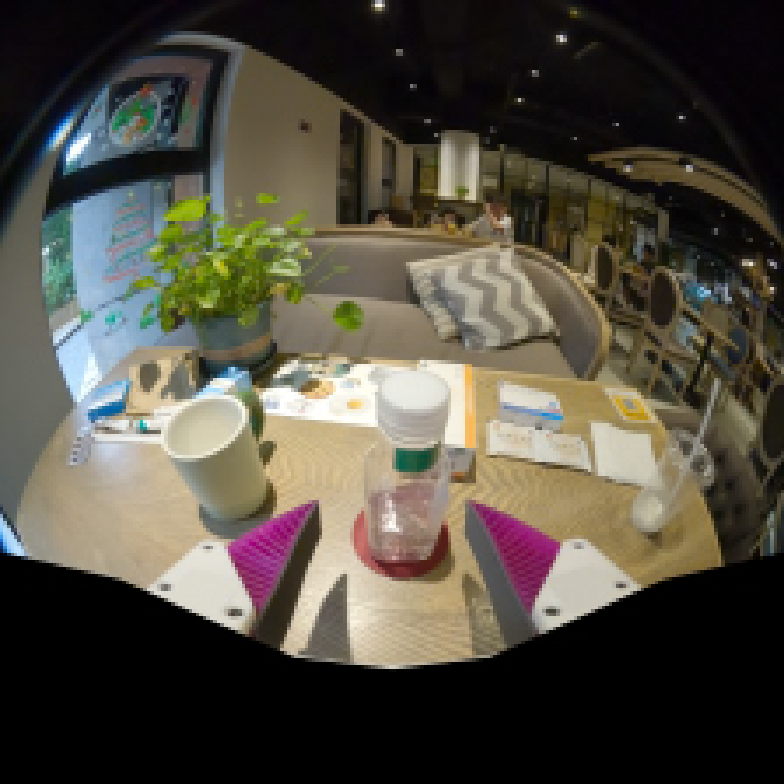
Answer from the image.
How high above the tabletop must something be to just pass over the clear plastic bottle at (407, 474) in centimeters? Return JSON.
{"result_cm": 16.7}
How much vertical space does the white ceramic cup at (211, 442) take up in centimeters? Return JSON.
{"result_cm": 9.5}
